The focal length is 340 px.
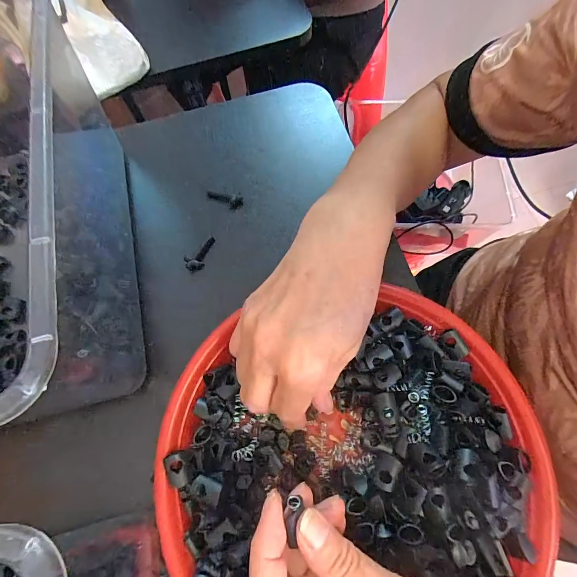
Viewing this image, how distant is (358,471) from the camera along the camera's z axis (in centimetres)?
22.7

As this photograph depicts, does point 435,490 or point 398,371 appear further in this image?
point 398,371

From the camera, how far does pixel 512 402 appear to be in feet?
0.74

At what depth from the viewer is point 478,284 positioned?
0.38 m

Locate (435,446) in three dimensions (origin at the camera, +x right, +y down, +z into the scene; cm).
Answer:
(9.4, 10.1, 22.0)

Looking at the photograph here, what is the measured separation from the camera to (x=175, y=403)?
234mm

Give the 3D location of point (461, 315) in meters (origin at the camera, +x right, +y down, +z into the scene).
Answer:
(0.192, 0.030, 0.381)

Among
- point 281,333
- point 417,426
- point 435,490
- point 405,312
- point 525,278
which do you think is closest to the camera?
point 281,333

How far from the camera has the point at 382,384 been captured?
242mm

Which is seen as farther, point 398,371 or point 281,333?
point 398,371

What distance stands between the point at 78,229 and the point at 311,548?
30.2 cm

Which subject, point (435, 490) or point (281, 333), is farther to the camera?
point (435, 490)

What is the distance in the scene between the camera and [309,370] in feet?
0.56

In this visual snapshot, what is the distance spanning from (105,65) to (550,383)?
0.50m

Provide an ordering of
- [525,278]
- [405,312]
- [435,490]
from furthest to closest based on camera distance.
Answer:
[525,278] → [405,312] → [435,490]

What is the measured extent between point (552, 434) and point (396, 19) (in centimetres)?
81.8

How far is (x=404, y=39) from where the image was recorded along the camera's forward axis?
81.9cm

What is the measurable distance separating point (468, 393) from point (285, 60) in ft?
2.17

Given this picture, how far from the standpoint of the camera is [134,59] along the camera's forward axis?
0.35 m

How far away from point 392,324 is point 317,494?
0.12 metres

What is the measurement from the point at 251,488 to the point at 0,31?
0.59 metres

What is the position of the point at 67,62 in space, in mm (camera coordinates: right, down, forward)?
(-175, -179, 264)

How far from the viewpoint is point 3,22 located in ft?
1.32
